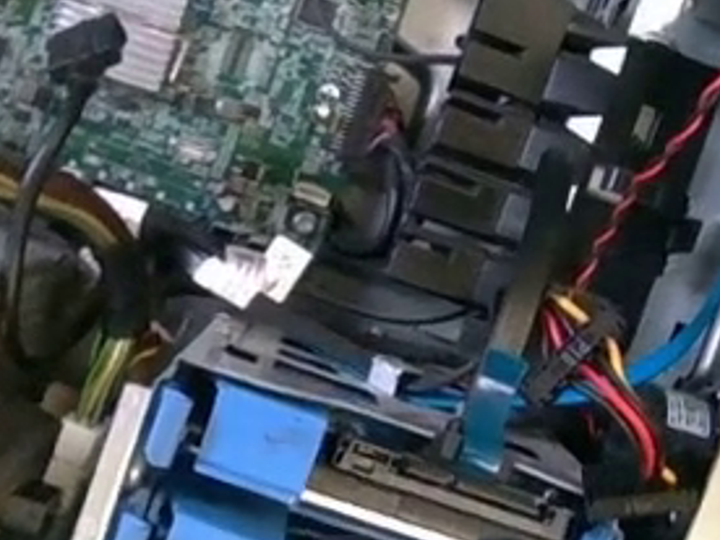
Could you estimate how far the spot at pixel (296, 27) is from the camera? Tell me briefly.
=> 37.1 cm.
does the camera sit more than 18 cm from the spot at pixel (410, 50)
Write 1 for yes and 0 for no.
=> 1
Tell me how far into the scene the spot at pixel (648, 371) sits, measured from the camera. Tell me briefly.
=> Around 27.2 cm.
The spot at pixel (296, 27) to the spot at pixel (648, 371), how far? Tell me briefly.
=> They're about 18.1 cm apart.
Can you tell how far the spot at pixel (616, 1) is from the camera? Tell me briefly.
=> Maybe 32.8 cm.
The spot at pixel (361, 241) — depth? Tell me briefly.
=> About 37.6 cm from the camera.
